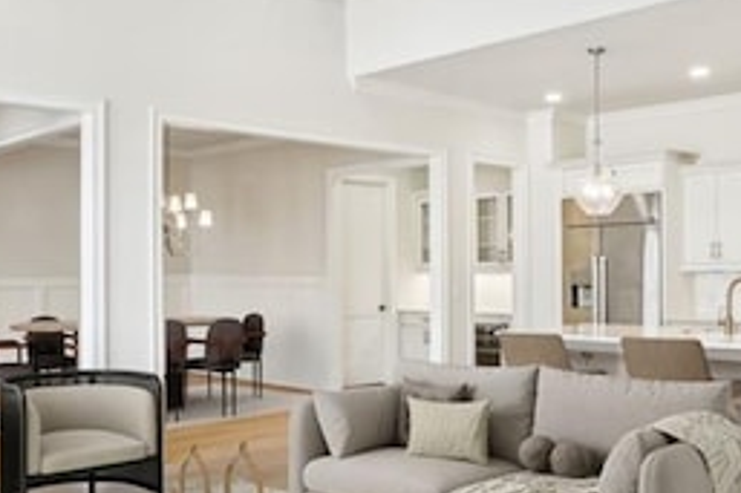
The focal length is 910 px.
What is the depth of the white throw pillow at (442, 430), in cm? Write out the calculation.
Edge pixels: (407, 430), (488, 430)
True size ≈ 35.1 cm
Apparent size = 488 - 407 = 81 px
Distance = focal length * true size / apparent size = 910 * 35.1 / 81 = 394.3 cm
